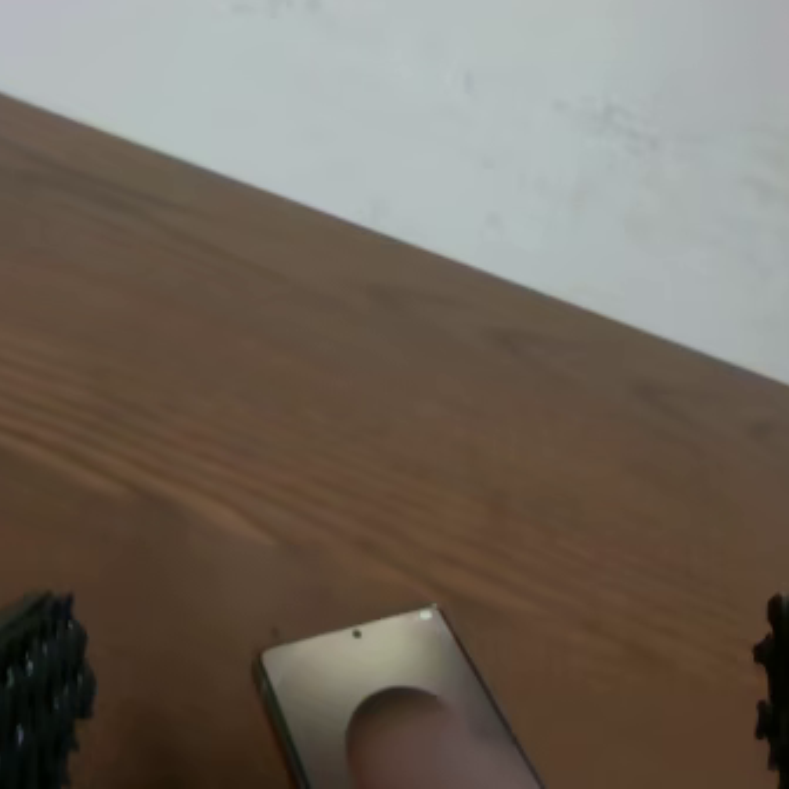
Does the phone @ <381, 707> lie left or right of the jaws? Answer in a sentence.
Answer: Aligning the TCP with the phone @ <381, 707> requires a shift to the left.
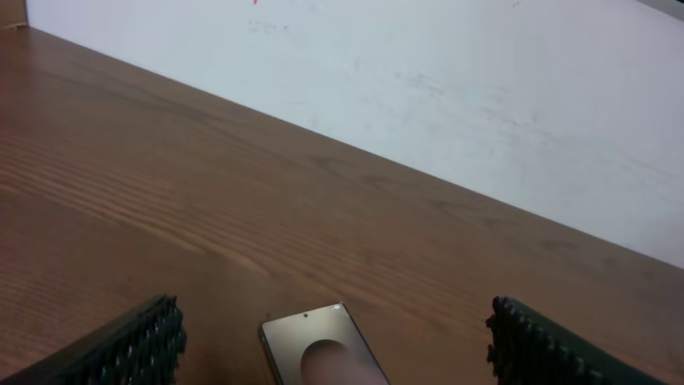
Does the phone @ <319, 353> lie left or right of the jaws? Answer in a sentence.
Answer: Aligning the TCP with the phone @ <319, 353> requires a shift to the left.
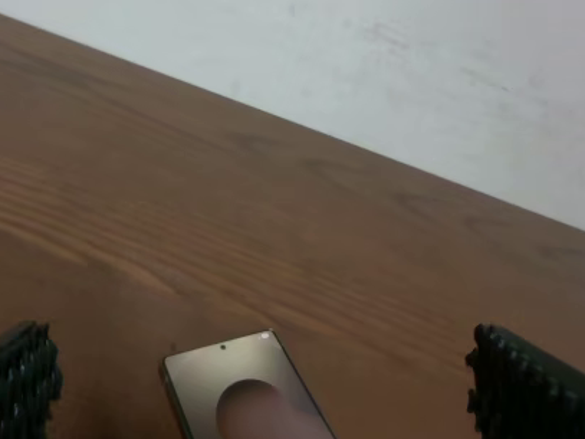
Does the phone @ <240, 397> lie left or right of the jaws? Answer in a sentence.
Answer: Aligning the TCP with the phone @ <240, 397> requires a shift to the left.
